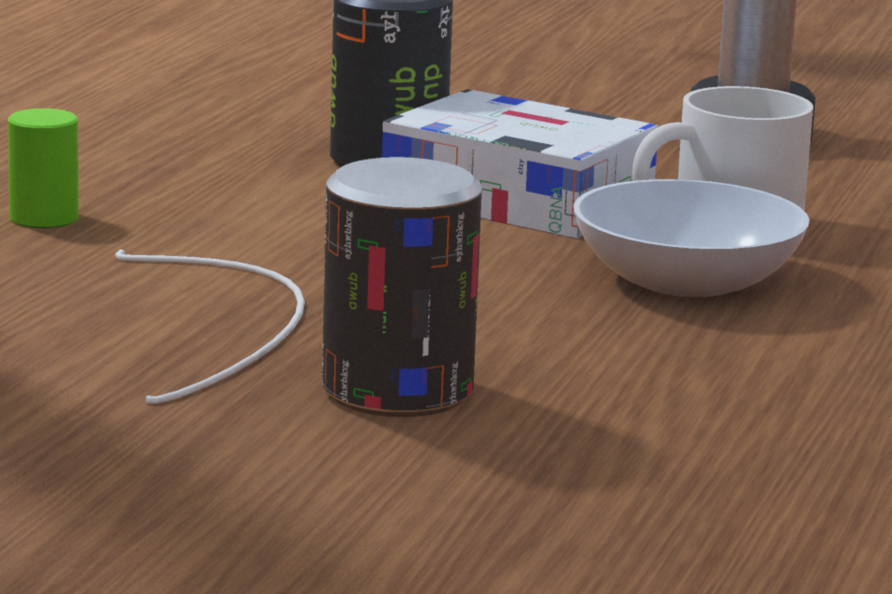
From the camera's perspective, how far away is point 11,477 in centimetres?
120.9

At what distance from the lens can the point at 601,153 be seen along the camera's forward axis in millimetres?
1578

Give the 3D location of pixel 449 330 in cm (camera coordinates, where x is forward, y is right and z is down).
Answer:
(128.7, 0.2, 1.6)

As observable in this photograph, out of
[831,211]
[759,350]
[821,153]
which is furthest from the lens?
[821,153]

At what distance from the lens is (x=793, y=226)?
4.944 feet

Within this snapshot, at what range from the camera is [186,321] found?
1.414 metres

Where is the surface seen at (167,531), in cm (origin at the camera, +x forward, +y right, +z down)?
(116.0, -11.9, 10.0)

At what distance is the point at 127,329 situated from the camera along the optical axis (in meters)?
1.398

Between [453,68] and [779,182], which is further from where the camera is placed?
[453,68]

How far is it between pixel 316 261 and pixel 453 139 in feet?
0.440

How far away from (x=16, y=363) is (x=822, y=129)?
0.683m

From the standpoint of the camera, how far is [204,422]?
128.0 centimetres

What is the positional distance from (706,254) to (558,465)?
0.232m

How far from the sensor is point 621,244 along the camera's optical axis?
57.11 inches

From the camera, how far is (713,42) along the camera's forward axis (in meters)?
2.053

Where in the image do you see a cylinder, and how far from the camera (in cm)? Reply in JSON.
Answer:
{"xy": [43, 168], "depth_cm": 154.3}

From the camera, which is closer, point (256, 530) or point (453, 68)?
point (256, 530)

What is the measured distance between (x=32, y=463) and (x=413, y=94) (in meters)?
0.508
